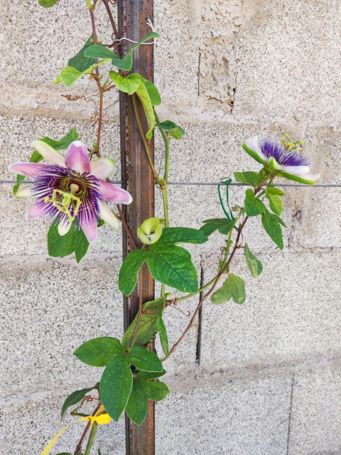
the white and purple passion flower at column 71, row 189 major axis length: 3.3 inches
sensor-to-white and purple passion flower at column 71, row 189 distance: 14.6 inches
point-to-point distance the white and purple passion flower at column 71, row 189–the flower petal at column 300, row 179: 6.9 inches
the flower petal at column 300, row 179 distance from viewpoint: 16.2 inches
